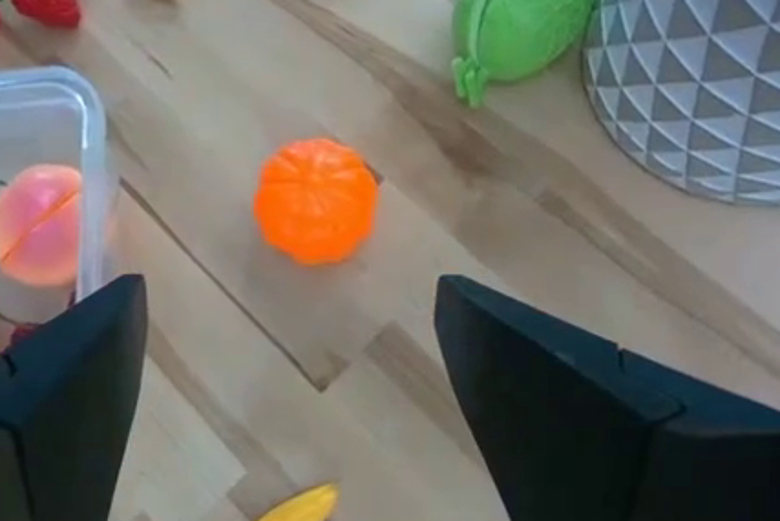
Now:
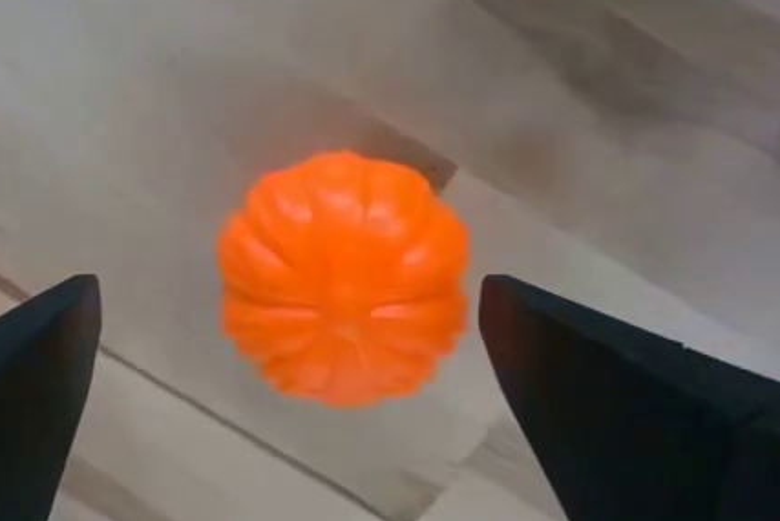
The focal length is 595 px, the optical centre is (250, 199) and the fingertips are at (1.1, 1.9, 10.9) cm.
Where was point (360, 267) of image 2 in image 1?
[322, 170]
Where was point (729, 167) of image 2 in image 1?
[517, 204]
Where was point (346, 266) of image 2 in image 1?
[317, 168]
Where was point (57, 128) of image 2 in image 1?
[195, 124]
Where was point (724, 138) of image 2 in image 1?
[515, 189]
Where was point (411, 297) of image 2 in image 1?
[344, 188]
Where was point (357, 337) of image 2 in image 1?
[315, 198]
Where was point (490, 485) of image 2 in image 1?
[376, 367]
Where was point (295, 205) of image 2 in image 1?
[301, 150]
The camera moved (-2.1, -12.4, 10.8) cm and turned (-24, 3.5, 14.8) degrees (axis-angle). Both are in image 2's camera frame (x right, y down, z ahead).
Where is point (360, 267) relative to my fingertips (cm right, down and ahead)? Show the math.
Match in image 1: (322, 170)
Lens distortion: small
Corrected for the turn = (322, 170) rotated by (24, -3.5, -14.8) degrees = (246, -113)
Parallax in y = -113 - 267 = -380 px
Pixels from centre = -113 - 199 = -312 px
Depth = (focal length · move down - pixels from centre · move ahead) / parallax = (595 · (-12.4) - (-312) · 10.8) / (-380) = (-7378 - (-3369.6)) / (-380) = -4008.4 / (-380) = 10.5 cm
Right of the camera = (x - centre x) · depth / focal length = (360 - 250) · 10.5 / 595 = 1.9 cm
Down from the camera = (y - centre y) · depth / focal length = (267 - 199) · 10.5 / 595 = 1.2 cm
Offset = (right, down, depth) - fingertips = (1.9, 1.2, 10.5) - (1.1, 1.9, 10.9) = (0.8, -0.7, -0.4) cm
If I closed now, would that point be between the fingertips? yes
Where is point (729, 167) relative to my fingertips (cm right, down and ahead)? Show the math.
Match in image 1: (517, 204)
Lens distortion: small
Corrected for the turn = (517, 204) rotated by (24, -3.5, -14.8) degrees = (460, -127)
Parallax in y = -127 - 167 = -294 px
Pixels from centre = -127 - 199 = -326 px
Depth = (focal length · move down - pixels from centre · move ahead) / parallax = (595 · (-12.4) - (-326) · 10.8) / (-294) = (-7378 - (-3520.8)) / (-294) = -3857.2 / (-294) = 13.1 cm
Right of the camera ≈ 10.7 cm
Down from the camera ≈ -0.7 cm
Offset = (right, down, depth) - fingertips = (10.7, -0.7, 13.1) - (1.1, 1.9, 10.9) = (9.6, -2.6, 2.2) cm
If I closed now, would that point be between the fingertips? no
